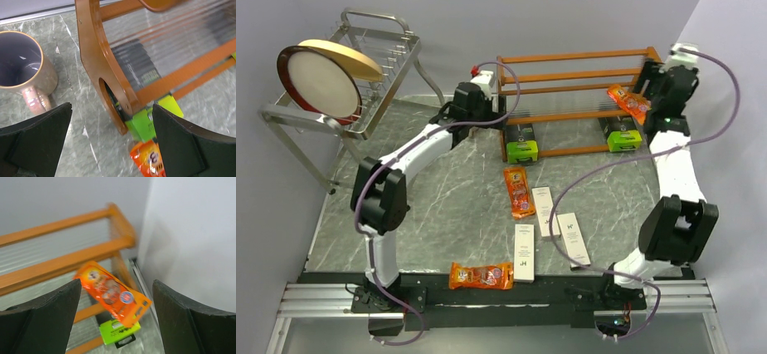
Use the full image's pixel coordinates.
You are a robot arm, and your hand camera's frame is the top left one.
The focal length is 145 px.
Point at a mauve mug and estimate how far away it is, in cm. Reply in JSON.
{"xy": [22, 70], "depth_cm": 29.4}
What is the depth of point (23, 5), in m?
0.305
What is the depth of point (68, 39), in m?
0.342
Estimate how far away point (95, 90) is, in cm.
32.9
